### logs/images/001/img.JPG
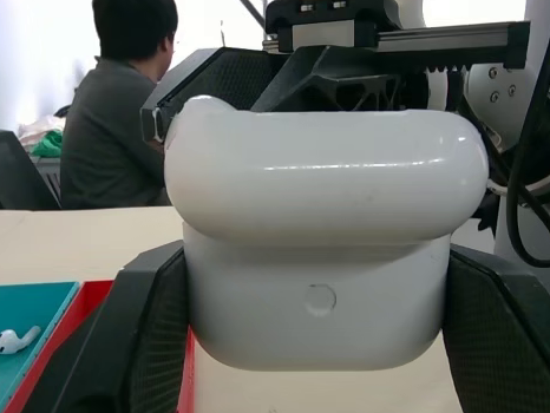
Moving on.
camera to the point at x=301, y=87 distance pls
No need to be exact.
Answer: I'd estimate 106 millimetres.
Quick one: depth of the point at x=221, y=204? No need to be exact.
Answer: Close to 74 millimetres.
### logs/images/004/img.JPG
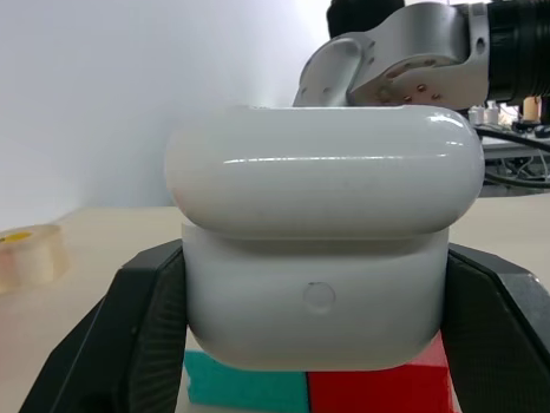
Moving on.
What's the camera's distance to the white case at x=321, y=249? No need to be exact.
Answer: 83 millimetres.
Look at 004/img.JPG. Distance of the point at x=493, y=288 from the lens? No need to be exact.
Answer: Somewhere near 72 millimetres.
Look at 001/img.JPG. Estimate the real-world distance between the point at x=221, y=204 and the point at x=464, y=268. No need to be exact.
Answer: It's about 46 millimetres.
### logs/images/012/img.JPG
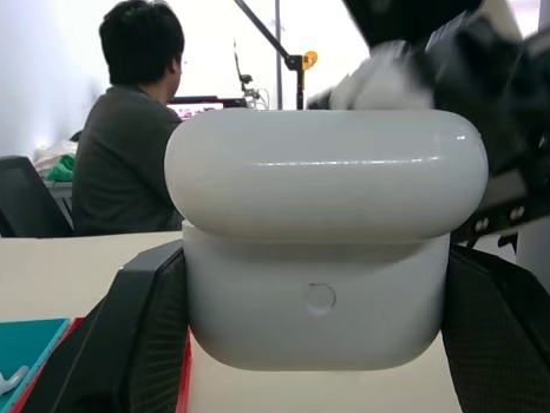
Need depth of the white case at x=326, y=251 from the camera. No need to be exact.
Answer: Depth: 83 millimetres.
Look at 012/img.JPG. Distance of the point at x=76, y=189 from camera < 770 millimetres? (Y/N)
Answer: N.
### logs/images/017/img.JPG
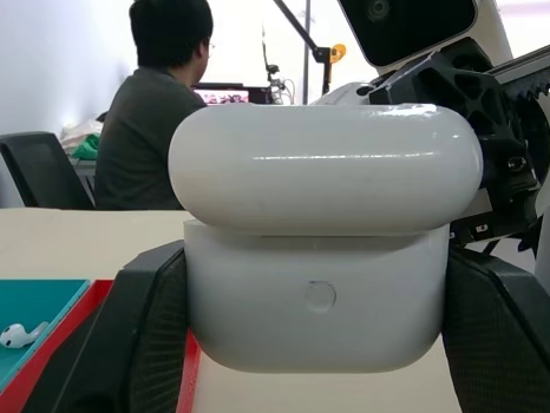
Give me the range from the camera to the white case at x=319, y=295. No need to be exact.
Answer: Roughly 84 millimetres from the viewpoint.
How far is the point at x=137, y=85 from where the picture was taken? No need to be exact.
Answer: 1049 millimetres from the camera.
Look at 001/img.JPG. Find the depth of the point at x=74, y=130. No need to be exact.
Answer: The camera is 1034 millimetres from the point at x=74, y=130.
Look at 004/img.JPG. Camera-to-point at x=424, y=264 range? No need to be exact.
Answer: Roughly 83 millimetres.
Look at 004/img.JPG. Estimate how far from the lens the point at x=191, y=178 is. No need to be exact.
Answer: Around 77 millimetres.
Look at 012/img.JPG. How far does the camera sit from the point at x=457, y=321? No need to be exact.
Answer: Its depth is about 84 millimetres.
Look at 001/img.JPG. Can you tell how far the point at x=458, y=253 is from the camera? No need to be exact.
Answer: Approximately 87 millimetres.
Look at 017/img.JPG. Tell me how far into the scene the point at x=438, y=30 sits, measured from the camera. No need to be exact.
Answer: It's roughly 156 millimetres from the lens.
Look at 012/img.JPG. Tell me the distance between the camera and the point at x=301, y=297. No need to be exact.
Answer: Estimated at 85 millimetres.
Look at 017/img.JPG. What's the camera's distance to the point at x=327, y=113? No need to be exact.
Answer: Looks like 81 millimetres.
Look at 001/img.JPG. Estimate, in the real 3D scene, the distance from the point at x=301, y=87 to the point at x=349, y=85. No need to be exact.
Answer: 19 millimetres
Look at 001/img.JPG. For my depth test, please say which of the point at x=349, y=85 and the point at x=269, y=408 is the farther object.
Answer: That's the point at x=269, y=408.
